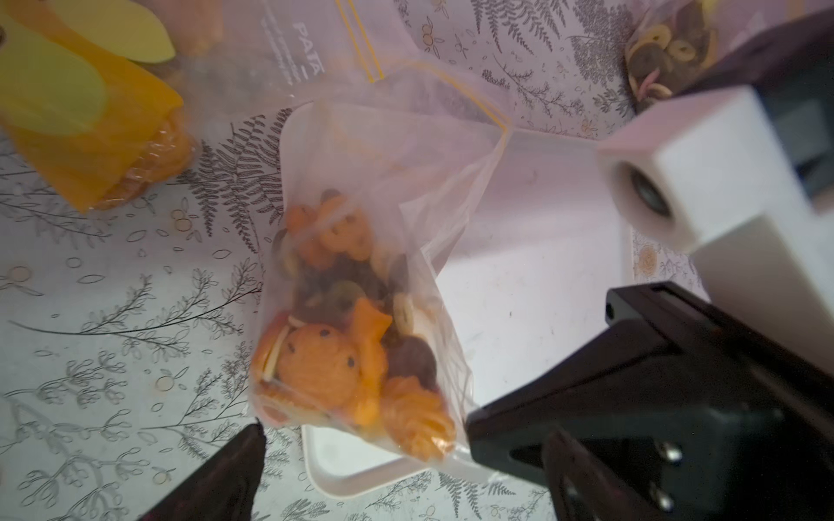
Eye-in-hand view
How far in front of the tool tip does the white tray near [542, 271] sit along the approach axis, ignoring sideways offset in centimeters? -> 20.3
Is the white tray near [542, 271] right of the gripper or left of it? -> right
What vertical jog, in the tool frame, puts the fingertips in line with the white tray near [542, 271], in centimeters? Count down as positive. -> 4.8
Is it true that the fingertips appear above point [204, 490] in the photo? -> yes
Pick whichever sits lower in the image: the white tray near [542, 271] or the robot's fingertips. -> the robot's fingertips
